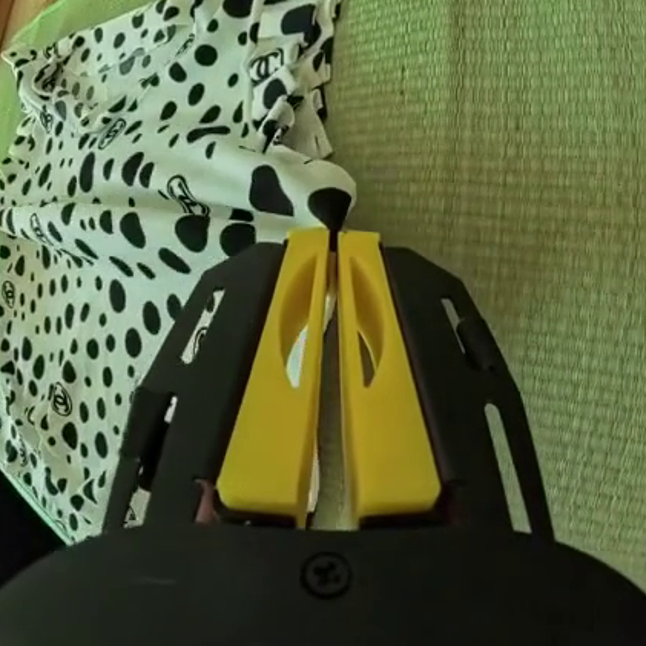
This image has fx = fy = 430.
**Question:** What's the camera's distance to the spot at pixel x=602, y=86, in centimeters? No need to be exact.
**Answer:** I'd say 20 centimeters.

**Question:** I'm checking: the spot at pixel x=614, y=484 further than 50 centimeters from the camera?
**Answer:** Nope

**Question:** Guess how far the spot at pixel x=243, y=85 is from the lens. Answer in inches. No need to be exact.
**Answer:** Roughly 13 inches.

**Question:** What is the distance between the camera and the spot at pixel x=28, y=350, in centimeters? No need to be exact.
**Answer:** I'd estimate 60 centimeters.

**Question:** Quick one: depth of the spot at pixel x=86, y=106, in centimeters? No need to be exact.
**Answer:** The spot at pixel x=86, y=106 sits about 48 centimeters away.

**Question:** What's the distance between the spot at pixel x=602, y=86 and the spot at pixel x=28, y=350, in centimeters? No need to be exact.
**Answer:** Roughly 78 centimeters.

